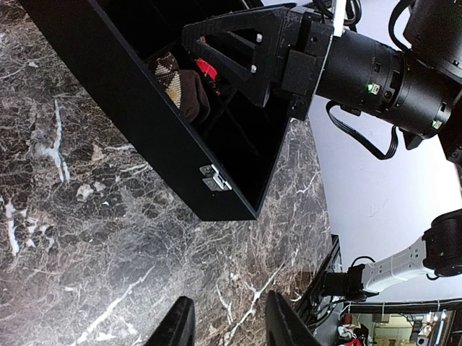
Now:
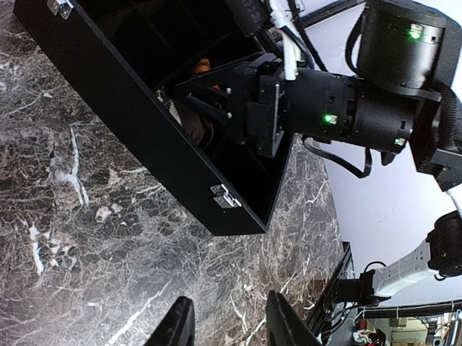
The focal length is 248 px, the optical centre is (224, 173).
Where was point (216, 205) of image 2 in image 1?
[205, 188]
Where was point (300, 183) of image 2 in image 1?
[292, 172]
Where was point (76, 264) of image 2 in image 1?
[53, 246]
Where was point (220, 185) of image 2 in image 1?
[210, 166]
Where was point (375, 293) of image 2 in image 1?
[364, 288]
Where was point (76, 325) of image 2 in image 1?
[52, 311]
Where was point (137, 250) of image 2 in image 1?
[119, 232]
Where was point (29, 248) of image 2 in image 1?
[4, 226]
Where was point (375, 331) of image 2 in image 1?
[359, 326]
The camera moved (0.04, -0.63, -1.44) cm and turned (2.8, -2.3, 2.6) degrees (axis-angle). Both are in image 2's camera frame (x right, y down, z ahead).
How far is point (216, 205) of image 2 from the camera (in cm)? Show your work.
In image 1: (205, 188)
Lens distortion: small
Without the rotation = (205, 188) rotated by (-2.8, 2.3, -2.6) degrees = (216, 201)
Shift in y = 201 - 205 = -4 px, too small to triangulate
Depth by eye ≈ 24.7 cm
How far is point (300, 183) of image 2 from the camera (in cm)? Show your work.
In image 1: (292, 172)
Lens distortion: small
Without the rotation = (292, 172) rotated by (-2.8, 2.3, -2.6) degrees = (303, 181)
Shift in x = 303 - 300 = 3 px, too small to triangulate
Depth by eye ≈ 51.6 cm
